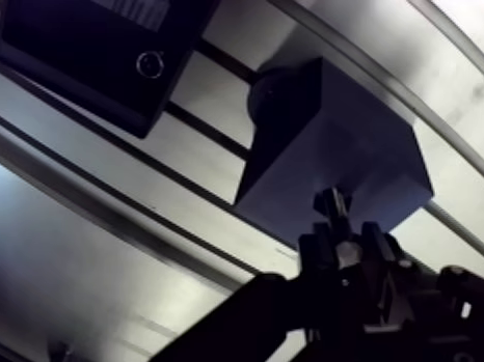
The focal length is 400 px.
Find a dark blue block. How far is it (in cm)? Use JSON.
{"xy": [334, 141], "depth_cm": 17.7}
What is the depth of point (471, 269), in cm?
31.8
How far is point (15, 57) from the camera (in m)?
0.20
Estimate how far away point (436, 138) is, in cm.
24.3
